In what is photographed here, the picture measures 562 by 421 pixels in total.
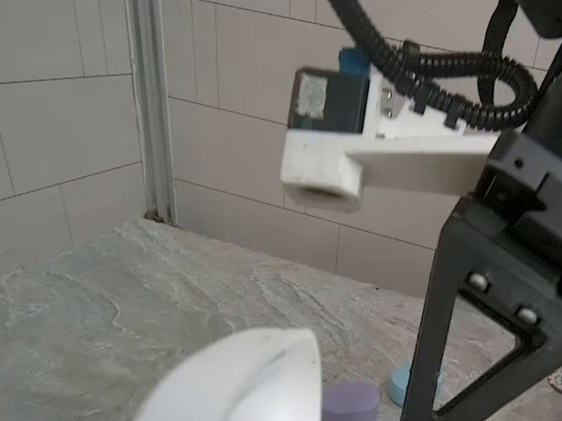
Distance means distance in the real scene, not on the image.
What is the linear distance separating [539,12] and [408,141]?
65 mm

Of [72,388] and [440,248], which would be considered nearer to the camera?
[440,248]

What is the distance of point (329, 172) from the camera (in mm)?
195

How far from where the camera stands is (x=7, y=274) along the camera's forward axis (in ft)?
2.42

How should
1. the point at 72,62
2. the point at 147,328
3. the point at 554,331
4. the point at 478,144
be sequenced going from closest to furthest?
1. the point at 554,331
2. the point at 478,144
3. the point at 147,328
4. the point at 72,62

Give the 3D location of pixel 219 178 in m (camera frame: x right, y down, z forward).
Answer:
(-0.087, -0.043, 0.864)

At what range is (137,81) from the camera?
85.0cm

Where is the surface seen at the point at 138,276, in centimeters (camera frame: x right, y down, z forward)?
(-17.2, 8.5, 69.9)

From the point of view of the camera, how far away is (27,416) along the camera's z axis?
476 millimetres

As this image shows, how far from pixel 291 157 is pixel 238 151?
636mm

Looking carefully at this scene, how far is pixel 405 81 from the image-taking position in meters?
0.17

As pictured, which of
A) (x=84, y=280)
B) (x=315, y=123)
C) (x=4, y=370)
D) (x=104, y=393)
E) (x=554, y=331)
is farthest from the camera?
(x=84, y=280)

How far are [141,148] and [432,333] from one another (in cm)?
77.1

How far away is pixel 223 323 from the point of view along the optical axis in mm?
600

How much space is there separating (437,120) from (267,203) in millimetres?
655

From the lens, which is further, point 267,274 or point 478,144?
point 267,274

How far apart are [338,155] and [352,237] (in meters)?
0.59

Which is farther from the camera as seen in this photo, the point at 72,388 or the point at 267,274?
the point at 267,274

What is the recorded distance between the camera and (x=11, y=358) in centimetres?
54.9

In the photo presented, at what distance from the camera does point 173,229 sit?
831 mm

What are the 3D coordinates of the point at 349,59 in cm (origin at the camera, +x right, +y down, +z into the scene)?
(2.9, -5.5, 20.4)

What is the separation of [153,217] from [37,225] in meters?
0.19

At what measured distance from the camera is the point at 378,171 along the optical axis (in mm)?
199
